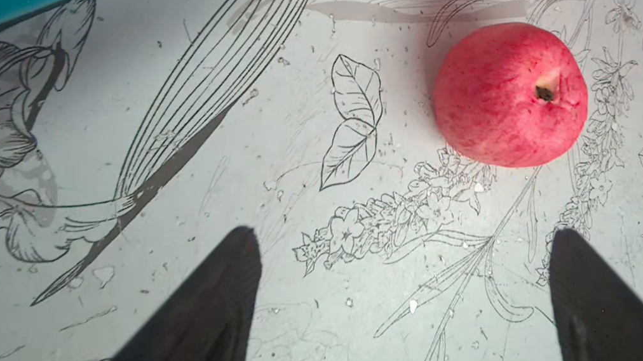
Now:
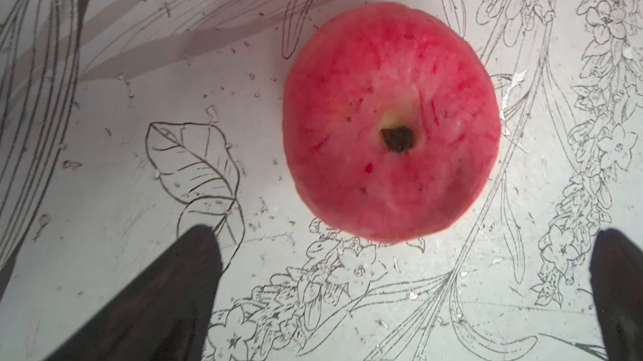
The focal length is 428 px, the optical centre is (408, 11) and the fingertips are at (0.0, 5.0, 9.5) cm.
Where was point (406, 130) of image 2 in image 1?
[548, 91]
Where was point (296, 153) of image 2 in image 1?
[488, 83]
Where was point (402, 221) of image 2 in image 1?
[540, 140]
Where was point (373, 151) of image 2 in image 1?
[533, 94]
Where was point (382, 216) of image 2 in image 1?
[531, 133]
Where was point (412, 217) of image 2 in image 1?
[546, 139]
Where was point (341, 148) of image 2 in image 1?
[523, 84]
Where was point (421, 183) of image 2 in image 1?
[557, 119]
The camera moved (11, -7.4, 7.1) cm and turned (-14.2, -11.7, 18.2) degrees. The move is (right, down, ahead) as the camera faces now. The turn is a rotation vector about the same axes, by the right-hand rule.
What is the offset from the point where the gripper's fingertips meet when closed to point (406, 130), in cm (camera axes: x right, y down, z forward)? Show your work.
Same point in image 1: (548, 91)
Lens distortion: small
Without the rotation = (548, 91) rotated by (14.2, 11.7, -18.2) degrees = (655, -79)
Disparity in x = 655 - 406 = 249 px
Pixels from centre = 655 - 408 = 247 px
Depth = (focal length · move right - pixels from centre · move ahead) / disparity = (428 · 11 - 247 · 7.1) / 249 = (4708 - 1753.7) / 249 = 2954.3 / 249 = 11.9 cm
Right of the camera ≈ -0.1 cm
Down from the camera ≈ 3.1 cm
Offset = (right, down, depth) - fingertips = (-0.1, 3.1, 11.9) - (0.0, 5.0, 9.5) = (-0.1, -1.9, 2.4) cm
Would the fingertips close on that exact spot? no
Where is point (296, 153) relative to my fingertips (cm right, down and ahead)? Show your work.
Same point in image 1: (488, 83)
Lens distortion: small
Without the rotation = (488, 83) rotated by (14.2, 11.7, -18.2) degrees = (585, -66)
Disparity in x = 585 - 296 = 289 px
Pixels from centre = 585 - 408 = 177 px
Depth = (focal length · move right - pixels from centre · move ahead) / disparity = (428 · 11 - 177 · 7.1) / 289 = (4708 - 1256.7) / 289 = 3451.3 / 289 = 11.9 cm
Right of the camera ≈ -3.1 cm
Down from the camera ≈ 3.7 cm
Offset = (right, down, depth) - fingertips = (-3.1, 3.7, 11.9) - (0.0, 5.0, 9.5) = (-3.1, -1.3, 2.4) cm
Would the fingertips close on that exact spot? no
